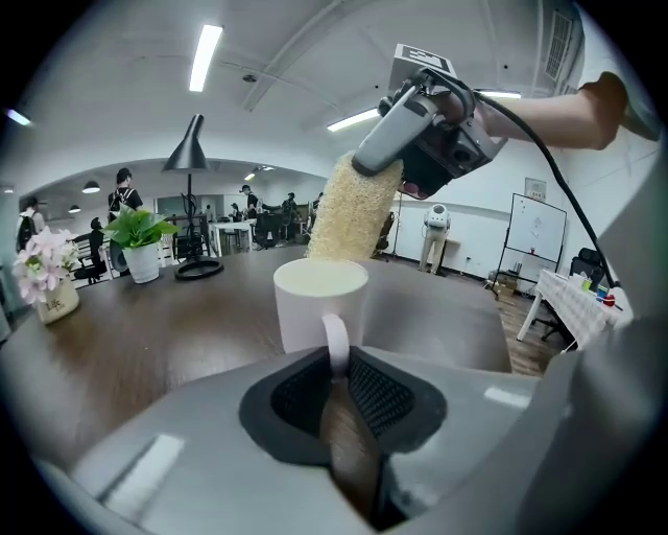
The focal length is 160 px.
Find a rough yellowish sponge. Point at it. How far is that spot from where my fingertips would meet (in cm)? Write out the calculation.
Where the fingertips would meet: at (346, 342), depth ≈ 11.0 cm
Rough yellowish sponge: at (353, 209), depth ≈ 11.3 cm
Forward = object depth - fingertip depth = 11.3 - 11.0 = 0.3 cm
Right of the fingertips ≈ 0.5 cm
Down from the fingertips ≈ -9.9 cm
Distance = sqrt(forward^2 + right^2 + down^2) = sqrt(0.3^2 + 0.5^2 + (-9.9)^2) = 9.9 cm
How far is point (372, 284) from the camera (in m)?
0.361
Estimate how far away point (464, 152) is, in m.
0.106
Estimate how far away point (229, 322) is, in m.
0.195
